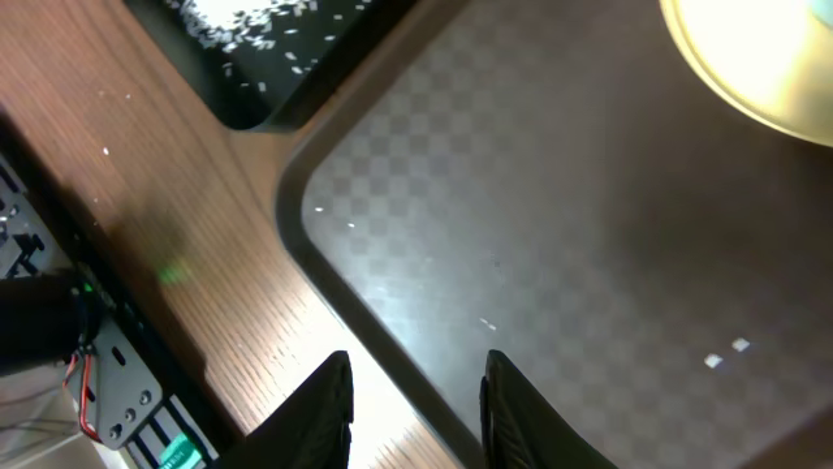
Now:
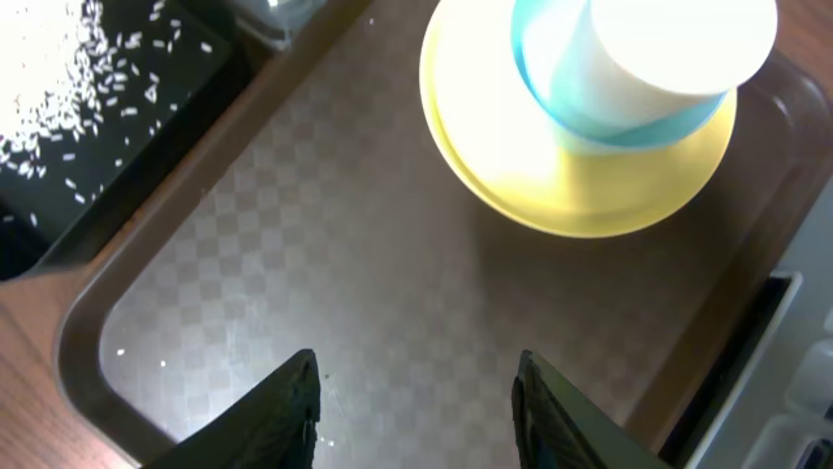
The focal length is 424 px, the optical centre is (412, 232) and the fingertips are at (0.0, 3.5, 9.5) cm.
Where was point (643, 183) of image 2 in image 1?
out of view
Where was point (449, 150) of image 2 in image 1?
[674, 18]
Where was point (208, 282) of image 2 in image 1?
[397, 158]
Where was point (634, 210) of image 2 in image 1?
out of view
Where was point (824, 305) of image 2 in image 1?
out of view
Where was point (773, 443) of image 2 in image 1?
out of view
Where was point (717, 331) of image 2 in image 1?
out of view
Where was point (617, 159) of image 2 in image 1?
out of view
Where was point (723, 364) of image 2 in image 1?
out of view
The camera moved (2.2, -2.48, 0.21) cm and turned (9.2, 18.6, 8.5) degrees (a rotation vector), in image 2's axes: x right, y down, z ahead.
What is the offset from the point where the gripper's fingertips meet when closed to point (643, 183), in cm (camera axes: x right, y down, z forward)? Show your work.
Same point in image 1: out of view, so can't triangulate
Estimated depth: about 24.7 cm
Right of the camera: about 13.6 cm
Down from the camera: about -2.9 cm
Offset = (right, down, depth) - fingertips = (13.6, -2.9, 24.7) - (0.0, 3.5, 9.5) = (13.6, -6.4, 15.2) cm
Between the fingers? no
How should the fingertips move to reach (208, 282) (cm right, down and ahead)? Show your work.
Same point in image 1: (397, 158)
Lens distortion: small
Without the rotation = (397, 158) rotated by (-9.2, -18.6, -8.5) degrees = (247, 238)
Parallax in y = 238 - 282 = -44 px
Pixels from centre = 238 - 232 = 6 px
Depth = (focal length * move down - pixels from centre * move ahead) / parallax = (424 * (-2.48) - 6 * 0.21) / (-44) = (-1051.52 - 1.26) / (-44) = -1052.78 / (-44) = 23.9 cm
Right of the camera = (x - centre x) * depth / focal length = (208 - 412) * 23.9 / 424 = -11.5 cm
Down from the camera = (y - centre y) * depth / focal length = (282 - 232) * 23.9 / 424 = 2.8 cm
Offset = (right, down, depth) - fingertips = (-11.5, 2.8, 23.9) - (0.0, 3.5, 9.5) = (-11.5, -0.7, 14.4) cm
Between the fingers? no
